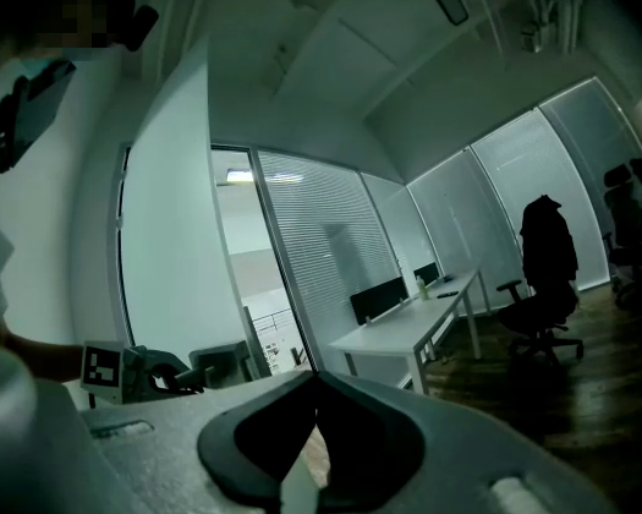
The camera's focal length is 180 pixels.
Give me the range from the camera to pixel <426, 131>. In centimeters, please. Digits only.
229

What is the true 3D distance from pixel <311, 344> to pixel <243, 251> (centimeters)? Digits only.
230

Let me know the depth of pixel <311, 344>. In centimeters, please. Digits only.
104

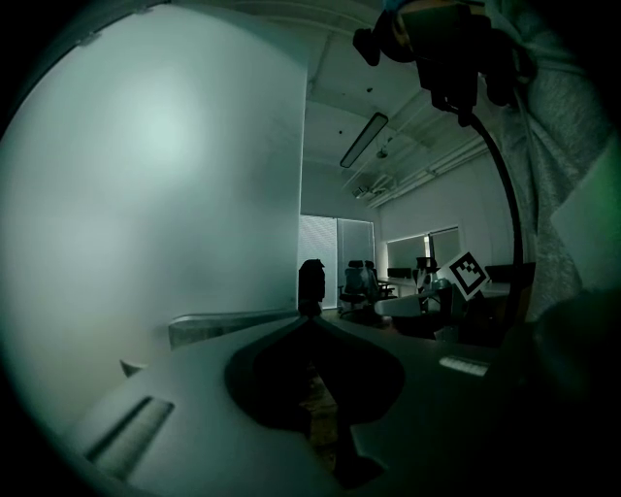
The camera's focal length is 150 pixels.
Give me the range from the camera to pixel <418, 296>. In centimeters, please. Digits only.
20

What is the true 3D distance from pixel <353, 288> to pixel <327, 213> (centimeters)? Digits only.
186

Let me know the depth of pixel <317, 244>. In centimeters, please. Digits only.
340

